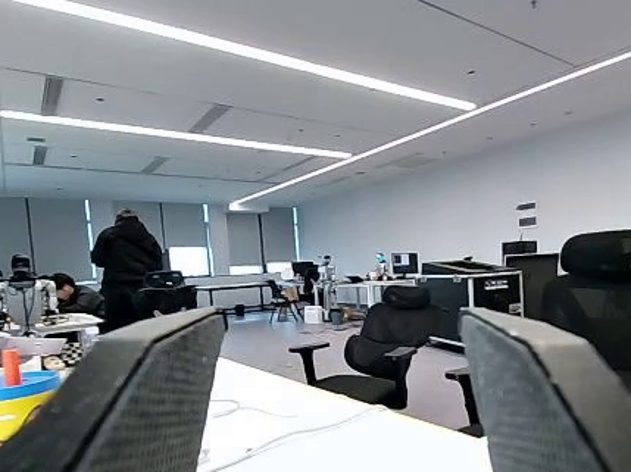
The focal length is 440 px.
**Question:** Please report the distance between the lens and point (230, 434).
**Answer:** ~81.1 centimeters

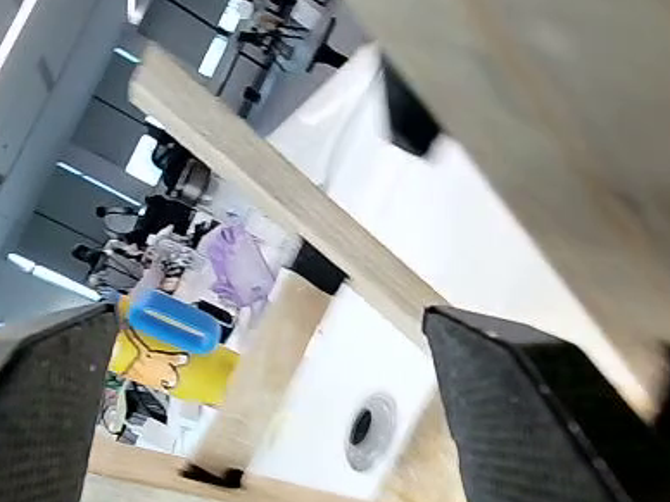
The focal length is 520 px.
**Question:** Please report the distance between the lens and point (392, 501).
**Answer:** ~28.7 centimeters

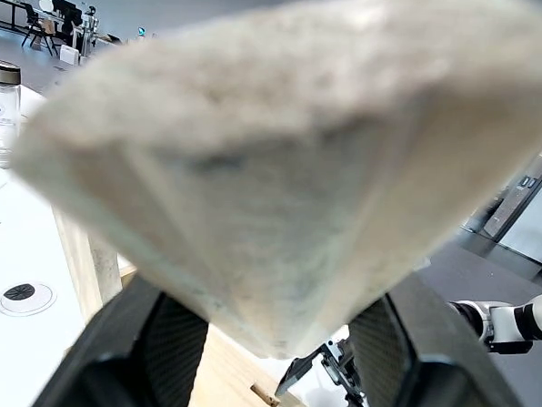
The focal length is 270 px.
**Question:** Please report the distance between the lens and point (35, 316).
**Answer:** ~31.9 centimeters

